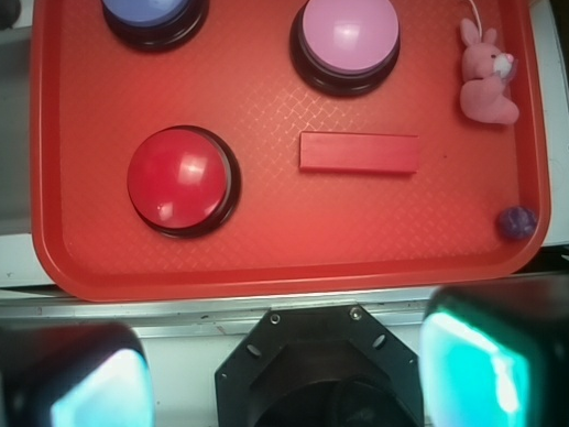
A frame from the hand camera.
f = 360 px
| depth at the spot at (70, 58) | 293 millimetres |
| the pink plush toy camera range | 262 millimetres |
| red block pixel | (358, 153) |
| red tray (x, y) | (285, 254) |
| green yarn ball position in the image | Not in view |
